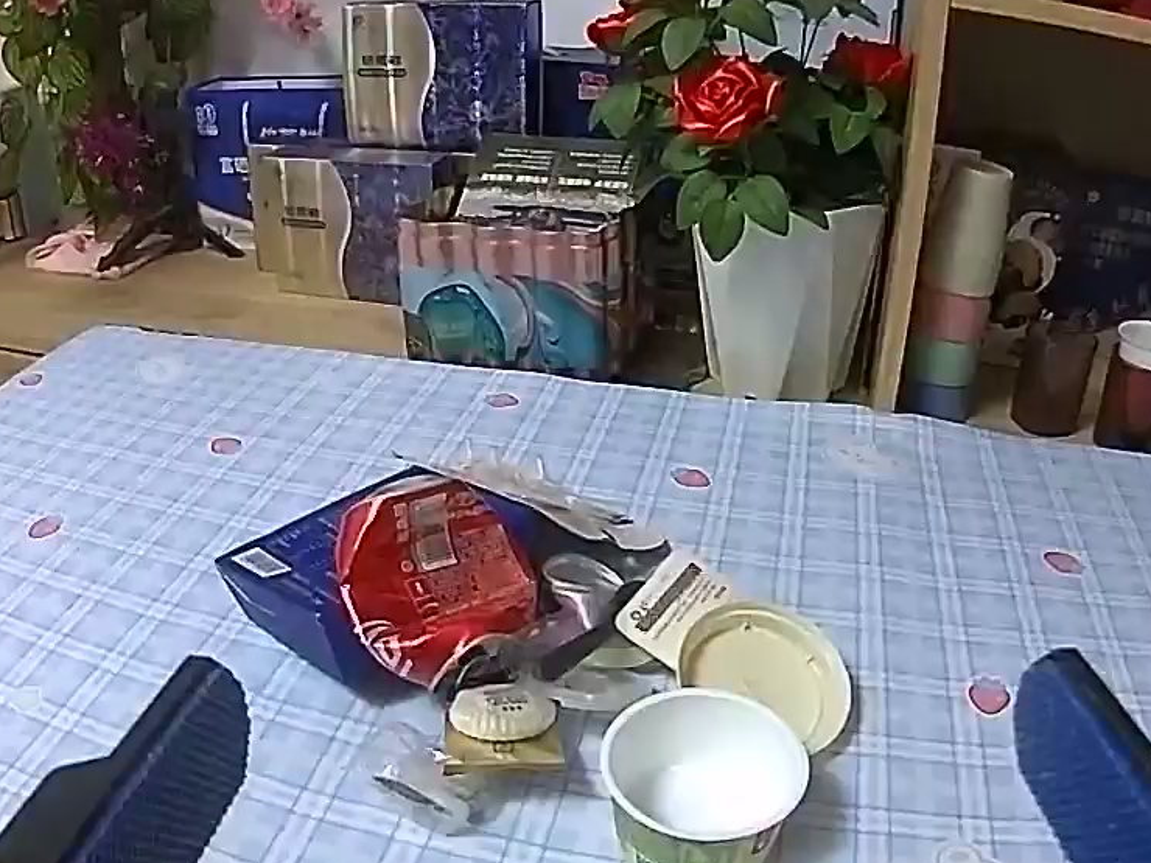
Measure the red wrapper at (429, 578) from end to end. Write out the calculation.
True span: about 8.6 cm
Opposite edges: (377, 494), (471, 644)
Span in the image = sqrt((471 - 377)^2 + (644 - 494)^2) = 177 px
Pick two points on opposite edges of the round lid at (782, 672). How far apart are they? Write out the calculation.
True span: about 9.2 cm
Opposite edges: (694, 625), (850, 709)
Span in the image = sqrt((850 - 694)^2 + (709 - 625)^2) = 177 px
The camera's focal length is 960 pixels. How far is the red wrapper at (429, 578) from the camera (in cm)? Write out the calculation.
Distance from the camera = focal length * true span / span in the image = 960 * 8.6 / 177 = 46.6 cm
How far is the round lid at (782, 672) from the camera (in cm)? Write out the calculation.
Distance from the camera = focal length * true span / span in the image = 960 * 9.2 / 177 = 49.9 cm
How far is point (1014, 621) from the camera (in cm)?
54.4
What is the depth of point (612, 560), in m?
0.546
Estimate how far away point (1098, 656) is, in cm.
51.2
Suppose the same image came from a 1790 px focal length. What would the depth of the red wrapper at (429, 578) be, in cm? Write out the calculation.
Distance from the camera = focal length * true span / span in the image = 1790 * 8.6 / 177 = 87.0 cm
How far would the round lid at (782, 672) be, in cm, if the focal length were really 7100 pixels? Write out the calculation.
Distance from the camera = focal length * true span / span in the image = 7100 * 9.2 / 177 = 369.0 cm
